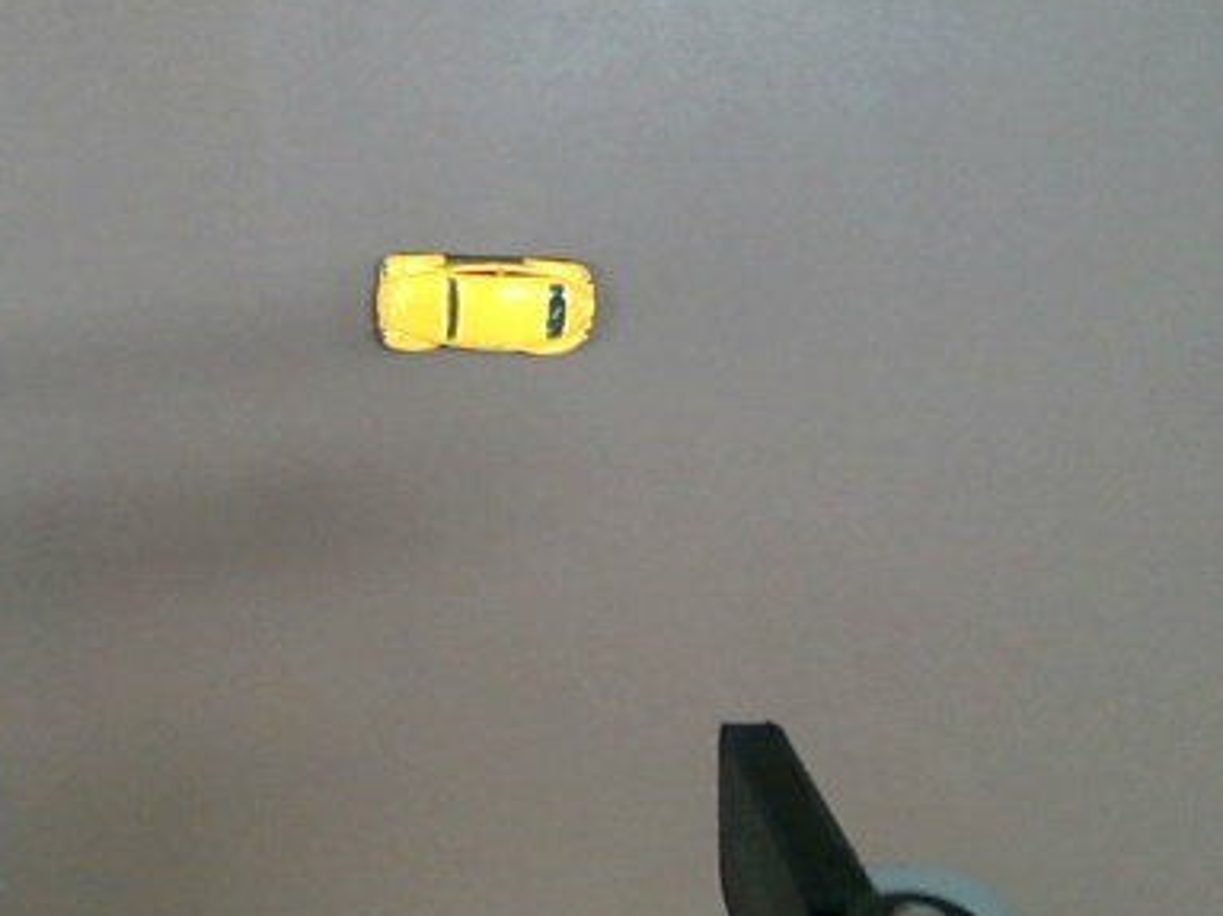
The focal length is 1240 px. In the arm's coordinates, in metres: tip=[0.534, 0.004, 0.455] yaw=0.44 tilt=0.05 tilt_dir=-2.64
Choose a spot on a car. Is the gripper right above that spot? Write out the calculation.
Car: pixel (480, 304)
Where the gripper would land: (455, 311)
Error right in the image ≈ 0.012 m
Error up in the image ≈ 0.003 m
Image right, in the arm's axes = (cos(yaw), sin(yaw)) = (cos(0.44), sin(0.44)) = (0.905, 0.426)
Image up, in the arm's axes = (-sin(yaw), cos(yaw)) = (-0.426, 0.905)
Move = error right × image right + error up × image up = 0.012 × (0.905, 0.426) + 0.003 × (-0.426, 0.905) = (0.010, 0.008) m
Goal = tip + move = (0.534, 0.004) + (0.010, 0.008) = (0.544, 0.012) m
Distance to move = √(0.010² + 0.008²) = 0.013 m
Lined up (within 0.02 m)? 0.013 < 0.02, so yes
